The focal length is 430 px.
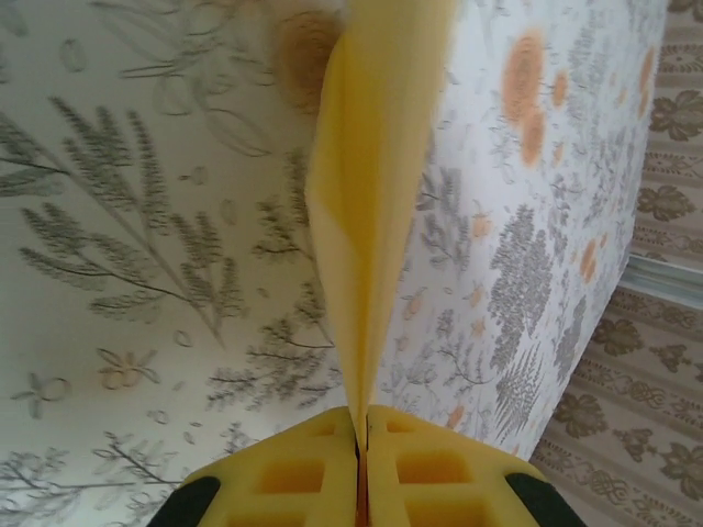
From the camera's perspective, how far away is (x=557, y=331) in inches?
17.37

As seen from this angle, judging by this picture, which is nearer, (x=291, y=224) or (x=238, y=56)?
(x=238, y=56)

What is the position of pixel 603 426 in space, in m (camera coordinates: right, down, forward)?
(0.346, 0.227, 0.591)

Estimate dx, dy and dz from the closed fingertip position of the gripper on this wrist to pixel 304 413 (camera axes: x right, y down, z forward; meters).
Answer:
(-0.021, 0.023, 0.074)

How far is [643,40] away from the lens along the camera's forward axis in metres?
0.356

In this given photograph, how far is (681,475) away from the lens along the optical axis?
1.732 ft

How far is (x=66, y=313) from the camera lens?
0.094 metres

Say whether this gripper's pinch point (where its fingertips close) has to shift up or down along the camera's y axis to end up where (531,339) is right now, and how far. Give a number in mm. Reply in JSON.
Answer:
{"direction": "down", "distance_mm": 32}

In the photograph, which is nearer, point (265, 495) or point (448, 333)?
point (265, 495)

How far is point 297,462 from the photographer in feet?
0.230

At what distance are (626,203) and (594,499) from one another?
1.233 feet

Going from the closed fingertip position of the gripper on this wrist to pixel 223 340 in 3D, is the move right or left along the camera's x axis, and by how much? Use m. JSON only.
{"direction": "left", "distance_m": 0.040}

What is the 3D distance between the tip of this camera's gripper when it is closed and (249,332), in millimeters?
55

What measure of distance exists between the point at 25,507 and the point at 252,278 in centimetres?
7.6

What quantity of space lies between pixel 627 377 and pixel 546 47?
1.852ft

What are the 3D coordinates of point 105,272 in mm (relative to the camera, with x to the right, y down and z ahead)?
(-57, 2, 97)

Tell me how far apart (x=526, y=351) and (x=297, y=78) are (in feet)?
1.090

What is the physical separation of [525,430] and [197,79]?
1.605ft

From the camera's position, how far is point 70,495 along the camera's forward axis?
10.7 centimetres

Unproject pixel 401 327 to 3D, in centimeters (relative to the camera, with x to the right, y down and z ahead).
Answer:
(2.2, 3.0, 20.3)

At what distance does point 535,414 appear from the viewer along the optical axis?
48.2 centimetres

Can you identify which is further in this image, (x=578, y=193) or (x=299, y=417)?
(x=578, y=193)

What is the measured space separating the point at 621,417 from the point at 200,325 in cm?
65.5

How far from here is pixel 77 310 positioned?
95mm

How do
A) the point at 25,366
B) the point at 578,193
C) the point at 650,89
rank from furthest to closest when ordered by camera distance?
1. the point at 650,89
2. the point at 578,193
3. the point at 25,366

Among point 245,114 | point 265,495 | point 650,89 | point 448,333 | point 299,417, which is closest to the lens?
point 265,495

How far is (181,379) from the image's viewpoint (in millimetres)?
121
